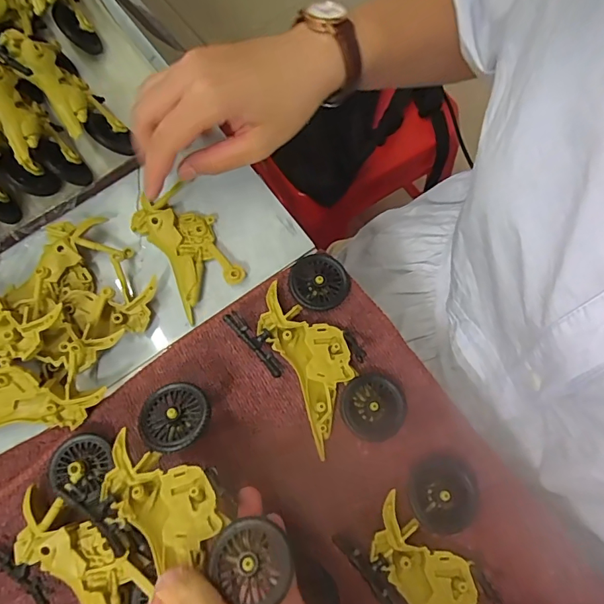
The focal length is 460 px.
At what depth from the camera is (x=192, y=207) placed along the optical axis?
32.8cm

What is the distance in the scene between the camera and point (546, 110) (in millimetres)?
198

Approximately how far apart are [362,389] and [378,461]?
0.042 meters

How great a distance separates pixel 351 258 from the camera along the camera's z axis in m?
0.481

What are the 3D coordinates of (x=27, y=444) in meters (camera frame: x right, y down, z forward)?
(-0.166, 0.086, 0.277)

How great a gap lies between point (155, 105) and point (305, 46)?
0.094 metres

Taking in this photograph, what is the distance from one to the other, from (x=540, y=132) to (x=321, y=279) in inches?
5.53

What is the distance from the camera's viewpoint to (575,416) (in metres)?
0.237

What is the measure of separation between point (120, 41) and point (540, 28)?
1.026ft

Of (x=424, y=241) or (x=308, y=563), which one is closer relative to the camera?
(x=308, y=563)

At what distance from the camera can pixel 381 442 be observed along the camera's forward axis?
268mm

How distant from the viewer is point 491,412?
12.36 inches

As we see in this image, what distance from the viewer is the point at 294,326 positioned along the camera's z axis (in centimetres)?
28.3

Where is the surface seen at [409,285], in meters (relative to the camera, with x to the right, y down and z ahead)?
(0.093, -0.014, 0.394)

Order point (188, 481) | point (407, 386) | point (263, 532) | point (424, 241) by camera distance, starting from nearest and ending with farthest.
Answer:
point (263, 532) → point (188, 481) → point (407, 386) → point (424, 241)

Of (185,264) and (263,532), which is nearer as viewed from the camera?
(263,532)

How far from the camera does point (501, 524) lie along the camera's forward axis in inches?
10.05

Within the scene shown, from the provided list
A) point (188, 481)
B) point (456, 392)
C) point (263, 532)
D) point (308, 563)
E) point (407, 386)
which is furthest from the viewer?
point (456, 392)

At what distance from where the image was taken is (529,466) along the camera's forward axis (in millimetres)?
292

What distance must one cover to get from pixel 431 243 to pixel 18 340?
1.035 feet

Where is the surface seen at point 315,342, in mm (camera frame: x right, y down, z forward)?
(9, 25, 282)

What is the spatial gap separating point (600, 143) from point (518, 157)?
38mm

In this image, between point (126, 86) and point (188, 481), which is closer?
point (188, 481)
